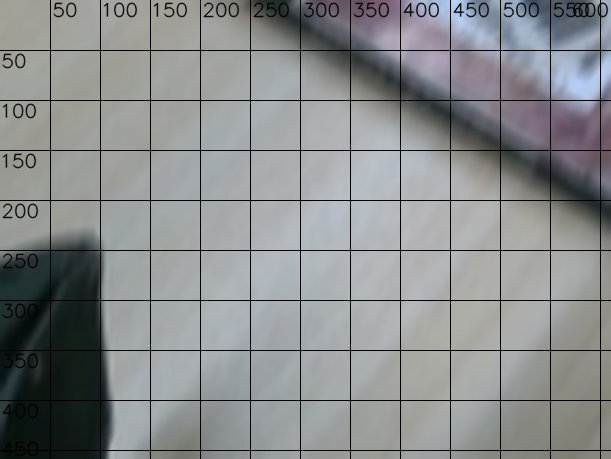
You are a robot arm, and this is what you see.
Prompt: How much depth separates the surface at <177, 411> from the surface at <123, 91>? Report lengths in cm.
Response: Approx. 2.0 centimeters.

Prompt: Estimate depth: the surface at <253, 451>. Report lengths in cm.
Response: Approx. 12.0 centimeters.

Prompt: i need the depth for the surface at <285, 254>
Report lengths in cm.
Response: Approx. 13.1 centimeters.

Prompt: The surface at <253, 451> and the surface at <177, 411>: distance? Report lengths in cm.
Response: Approx. 1.1 centimeters.

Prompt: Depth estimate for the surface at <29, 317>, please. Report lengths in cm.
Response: Approx. 8.2 centimeters.

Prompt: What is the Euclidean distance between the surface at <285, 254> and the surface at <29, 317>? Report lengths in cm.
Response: Approx. 5.3 centimeters.

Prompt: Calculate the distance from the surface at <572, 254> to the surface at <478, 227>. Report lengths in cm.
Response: Approx. 1.3 centimeters.

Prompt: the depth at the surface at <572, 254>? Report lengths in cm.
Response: Approx. 12.9 centimeters.

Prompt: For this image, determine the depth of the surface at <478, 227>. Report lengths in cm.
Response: Approx. 13.2 centimeters.

